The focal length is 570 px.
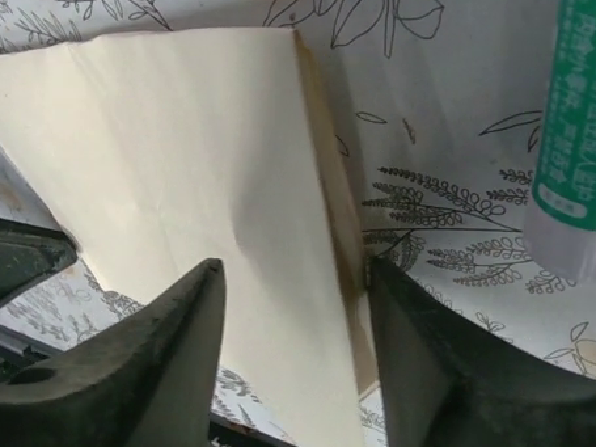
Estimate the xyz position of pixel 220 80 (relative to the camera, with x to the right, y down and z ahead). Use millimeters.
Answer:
(-19, -35, 138)

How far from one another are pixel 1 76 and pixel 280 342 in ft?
0.461

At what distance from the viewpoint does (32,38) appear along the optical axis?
0.586ft

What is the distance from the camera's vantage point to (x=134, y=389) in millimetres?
73

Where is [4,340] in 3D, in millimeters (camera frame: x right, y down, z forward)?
(-287, 114, 556)

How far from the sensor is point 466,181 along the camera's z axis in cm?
12.0

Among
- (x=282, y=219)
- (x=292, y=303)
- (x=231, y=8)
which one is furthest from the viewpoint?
(x=292, y=303)

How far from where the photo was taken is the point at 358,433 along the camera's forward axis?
0.205m

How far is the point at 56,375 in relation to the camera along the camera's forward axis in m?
0.074

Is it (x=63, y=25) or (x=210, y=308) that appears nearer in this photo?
(x=210, y=308)

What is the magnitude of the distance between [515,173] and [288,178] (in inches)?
2.15

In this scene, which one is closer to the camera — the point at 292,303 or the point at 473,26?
the point at 473,26

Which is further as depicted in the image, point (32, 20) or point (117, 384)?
point (32, 20)

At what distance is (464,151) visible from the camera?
116mm

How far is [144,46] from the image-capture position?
14.9 cm

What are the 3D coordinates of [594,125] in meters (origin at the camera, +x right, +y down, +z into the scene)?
(0.041, -0.014, 0.077)

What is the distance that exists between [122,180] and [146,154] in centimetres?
2.7

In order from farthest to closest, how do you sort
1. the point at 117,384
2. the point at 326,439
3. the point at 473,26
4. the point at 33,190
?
the point at 33,190 → the point at 326,439 → the point at 473,26 → the point at 117,384

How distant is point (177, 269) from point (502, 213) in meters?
0.138

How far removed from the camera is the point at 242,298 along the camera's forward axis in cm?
20.0

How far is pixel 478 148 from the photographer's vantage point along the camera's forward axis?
0.372ft

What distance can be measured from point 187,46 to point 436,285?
8.8 cm

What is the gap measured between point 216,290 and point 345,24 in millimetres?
67
